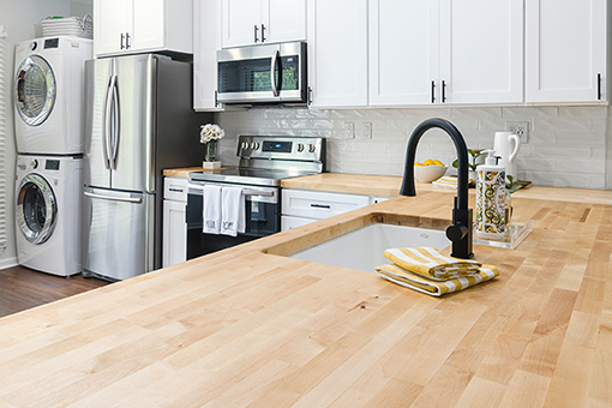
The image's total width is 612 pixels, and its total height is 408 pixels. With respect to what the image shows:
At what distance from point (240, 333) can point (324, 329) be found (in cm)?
13

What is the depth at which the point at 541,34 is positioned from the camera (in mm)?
2541

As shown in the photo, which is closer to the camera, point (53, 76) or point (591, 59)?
point (591, 59)

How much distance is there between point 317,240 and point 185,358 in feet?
2.57

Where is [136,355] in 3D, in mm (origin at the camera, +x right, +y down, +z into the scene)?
(-241, 209, 767)

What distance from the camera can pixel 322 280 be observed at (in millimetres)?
1113

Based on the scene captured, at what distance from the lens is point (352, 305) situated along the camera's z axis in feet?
3.20

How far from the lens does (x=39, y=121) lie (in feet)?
13.5

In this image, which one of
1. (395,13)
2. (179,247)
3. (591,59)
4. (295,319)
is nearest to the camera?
(295,319)

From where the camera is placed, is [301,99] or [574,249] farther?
[301,99]

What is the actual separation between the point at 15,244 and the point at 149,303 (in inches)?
168

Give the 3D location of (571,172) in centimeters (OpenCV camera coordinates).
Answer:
(146, -19, 287)

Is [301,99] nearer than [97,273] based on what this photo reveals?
Yes

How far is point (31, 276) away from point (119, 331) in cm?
399

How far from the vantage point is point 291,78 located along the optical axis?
3333mm

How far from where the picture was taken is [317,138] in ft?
12.1

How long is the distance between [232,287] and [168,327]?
0.21 m

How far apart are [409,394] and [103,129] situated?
371cm

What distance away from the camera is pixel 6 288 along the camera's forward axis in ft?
13.1

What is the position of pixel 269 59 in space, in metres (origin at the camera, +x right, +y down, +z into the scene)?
(-0.25, -0.99, 3.41)

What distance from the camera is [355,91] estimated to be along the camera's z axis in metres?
3.16

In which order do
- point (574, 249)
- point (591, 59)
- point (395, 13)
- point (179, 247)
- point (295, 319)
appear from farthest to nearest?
point (179, 247) → point (395, 13) → point (591, 59) → point (574, 249) → point (295, 319)

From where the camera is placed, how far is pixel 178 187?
12.1 ft
